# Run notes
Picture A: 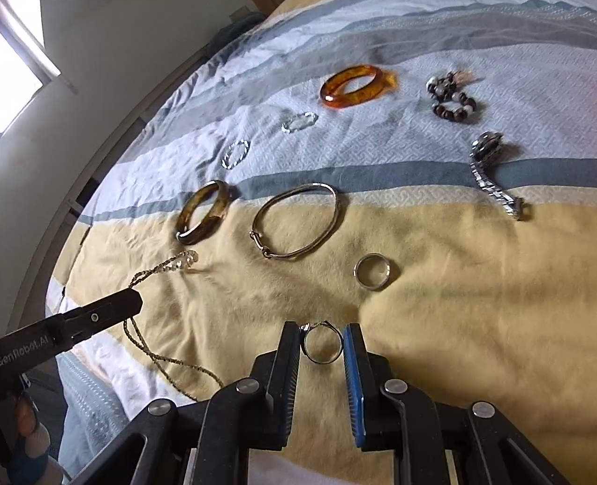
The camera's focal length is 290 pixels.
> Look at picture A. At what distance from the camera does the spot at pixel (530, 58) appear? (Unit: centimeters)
16.7
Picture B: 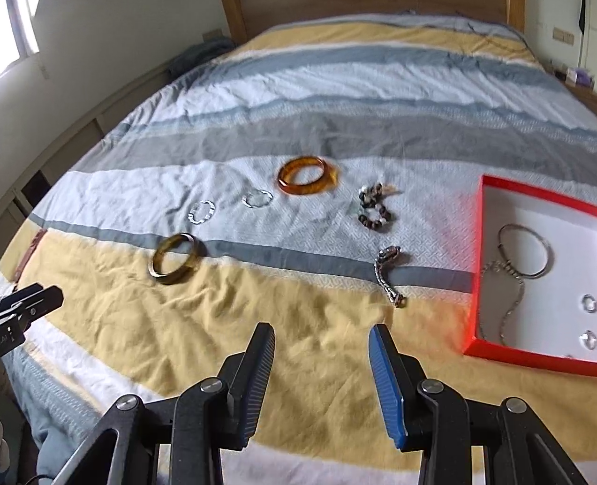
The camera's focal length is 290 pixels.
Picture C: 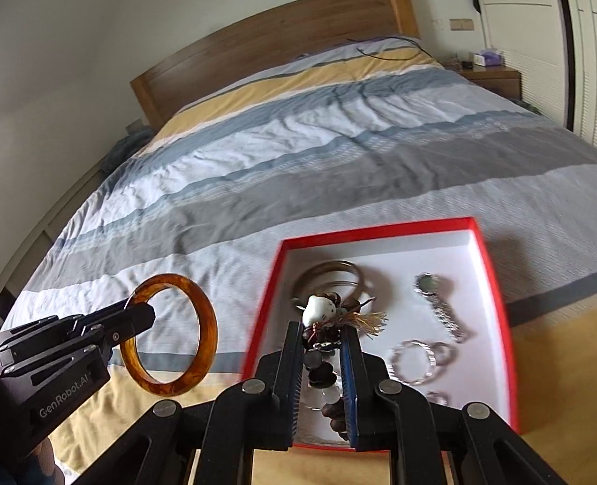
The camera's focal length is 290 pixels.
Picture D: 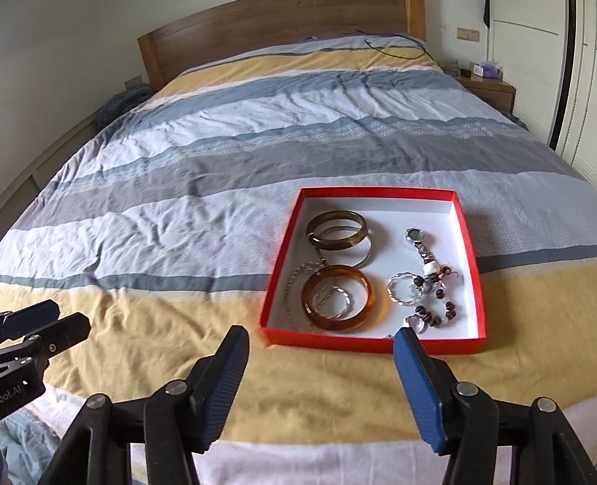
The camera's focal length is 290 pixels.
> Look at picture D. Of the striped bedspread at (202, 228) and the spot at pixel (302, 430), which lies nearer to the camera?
spot at pixel (302, 430)
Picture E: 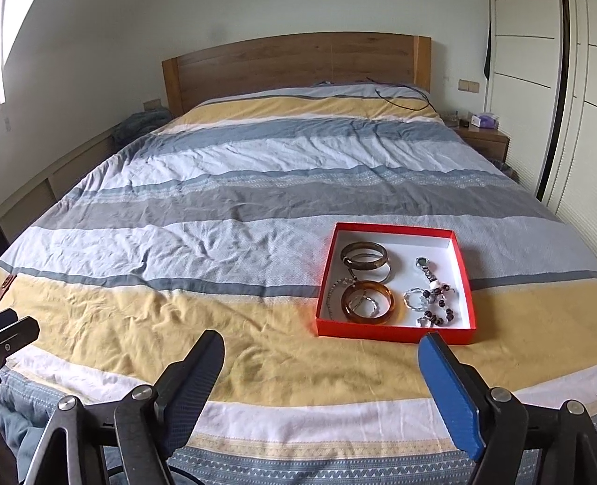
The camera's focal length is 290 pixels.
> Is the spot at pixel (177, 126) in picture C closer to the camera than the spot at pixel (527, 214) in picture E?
No
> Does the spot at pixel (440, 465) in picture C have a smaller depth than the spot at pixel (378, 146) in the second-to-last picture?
Yes
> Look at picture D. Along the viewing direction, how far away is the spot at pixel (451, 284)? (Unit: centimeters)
27.6
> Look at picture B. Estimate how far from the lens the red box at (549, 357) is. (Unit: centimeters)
14.6
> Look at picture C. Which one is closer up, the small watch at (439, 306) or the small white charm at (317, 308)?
small white charm
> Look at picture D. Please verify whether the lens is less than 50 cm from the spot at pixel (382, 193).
Yes
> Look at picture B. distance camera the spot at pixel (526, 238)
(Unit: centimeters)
25.0
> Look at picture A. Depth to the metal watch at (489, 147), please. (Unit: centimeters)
14.6
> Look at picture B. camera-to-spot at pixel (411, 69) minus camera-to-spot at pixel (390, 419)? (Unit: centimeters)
61.5
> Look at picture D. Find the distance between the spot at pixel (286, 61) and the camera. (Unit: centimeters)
122.6
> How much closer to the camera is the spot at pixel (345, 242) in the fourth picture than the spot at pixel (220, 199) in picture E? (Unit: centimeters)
35.0
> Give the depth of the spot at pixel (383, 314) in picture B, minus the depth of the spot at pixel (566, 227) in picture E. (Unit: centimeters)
-22.4
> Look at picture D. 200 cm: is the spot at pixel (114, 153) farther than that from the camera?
No
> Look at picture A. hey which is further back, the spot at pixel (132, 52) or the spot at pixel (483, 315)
spot at pixel (132, 52)
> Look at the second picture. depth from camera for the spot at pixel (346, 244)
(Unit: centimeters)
30.5
